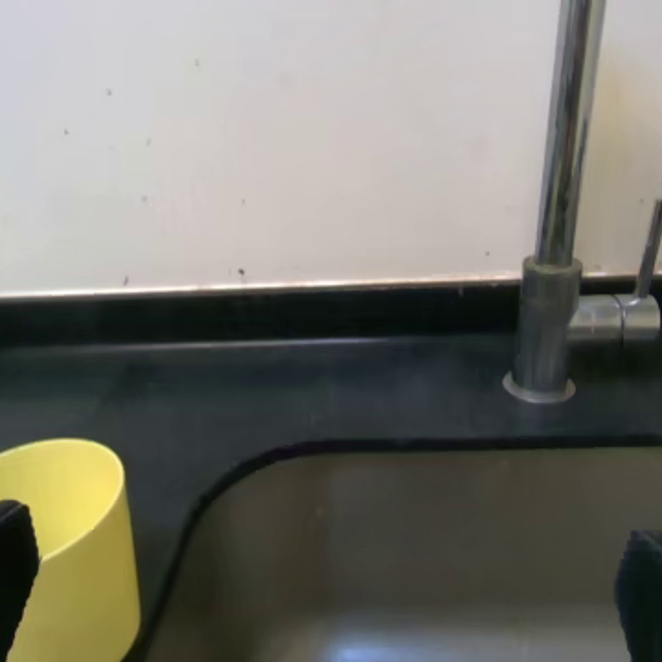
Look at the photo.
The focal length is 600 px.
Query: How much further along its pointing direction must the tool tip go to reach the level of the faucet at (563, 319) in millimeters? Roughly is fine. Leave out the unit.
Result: 275
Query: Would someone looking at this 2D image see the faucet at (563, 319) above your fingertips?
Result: yes
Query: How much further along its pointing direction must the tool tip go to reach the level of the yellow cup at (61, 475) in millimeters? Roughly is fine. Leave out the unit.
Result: 133
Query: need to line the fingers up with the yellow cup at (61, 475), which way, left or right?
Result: left
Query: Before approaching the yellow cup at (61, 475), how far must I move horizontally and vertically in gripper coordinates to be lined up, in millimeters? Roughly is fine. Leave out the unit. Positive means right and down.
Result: (-120, 103)
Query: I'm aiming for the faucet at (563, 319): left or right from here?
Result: right
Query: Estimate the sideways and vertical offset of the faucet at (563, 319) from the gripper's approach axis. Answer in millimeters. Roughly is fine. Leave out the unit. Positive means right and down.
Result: (145, 95)
